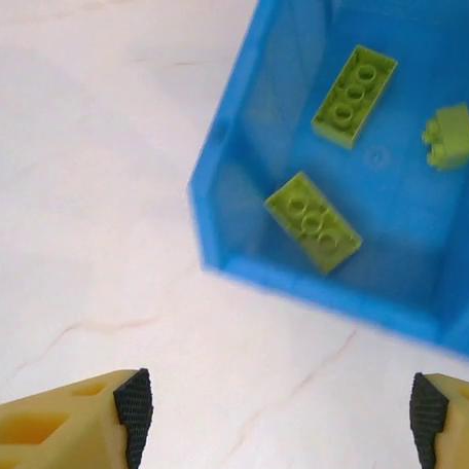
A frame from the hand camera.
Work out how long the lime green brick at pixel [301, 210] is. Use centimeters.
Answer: 6.4
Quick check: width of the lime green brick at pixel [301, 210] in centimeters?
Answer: 3.2
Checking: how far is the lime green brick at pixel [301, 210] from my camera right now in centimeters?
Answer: 27.2
